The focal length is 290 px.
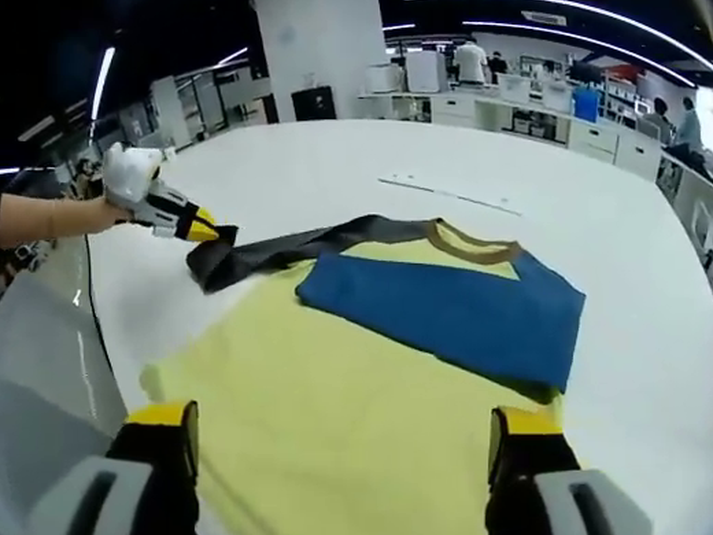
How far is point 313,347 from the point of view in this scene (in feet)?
0.880

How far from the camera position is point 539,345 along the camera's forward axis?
0.727 feet

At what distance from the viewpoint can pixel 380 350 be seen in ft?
0.844

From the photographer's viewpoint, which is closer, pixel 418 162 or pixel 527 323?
pixel 527 323

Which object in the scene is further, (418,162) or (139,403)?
(418,162)

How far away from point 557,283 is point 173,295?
0.512m

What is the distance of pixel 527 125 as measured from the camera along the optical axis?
355.9cm

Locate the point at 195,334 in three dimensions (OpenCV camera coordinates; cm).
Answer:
(-19.0, 7.9, 29.8)

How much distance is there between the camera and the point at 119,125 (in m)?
3.456

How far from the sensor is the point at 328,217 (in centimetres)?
46.7

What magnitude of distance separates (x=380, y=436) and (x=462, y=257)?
0.233m

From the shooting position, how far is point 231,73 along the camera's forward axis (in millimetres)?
4488

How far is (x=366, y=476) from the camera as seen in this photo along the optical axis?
16.9 centimetres

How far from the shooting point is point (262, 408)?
220mm

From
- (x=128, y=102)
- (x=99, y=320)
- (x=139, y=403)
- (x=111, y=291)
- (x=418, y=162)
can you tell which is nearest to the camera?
(x=139, y=403)

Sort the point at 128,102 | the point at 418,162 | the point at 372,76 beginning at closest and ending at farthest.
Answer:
the point at 418,162, the point at 372,76, the point at 128,102

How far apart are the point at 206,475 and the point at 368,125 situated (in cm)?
112.3

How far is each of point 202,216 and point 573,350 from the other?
1.563 feet

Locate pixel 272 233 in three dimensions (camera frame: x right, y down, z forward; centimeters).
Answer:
(-13.6, -5.5, 45.2)

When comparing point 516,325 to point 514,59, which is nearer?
point 516,325

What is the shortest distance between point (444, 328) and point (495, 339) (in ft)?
0.167

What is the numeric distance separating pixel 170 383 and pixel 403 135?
87.2 centimetres

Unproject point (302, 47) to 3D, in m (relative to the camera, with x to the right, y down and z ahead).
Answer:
(-0.535, -2.379, 2.406)
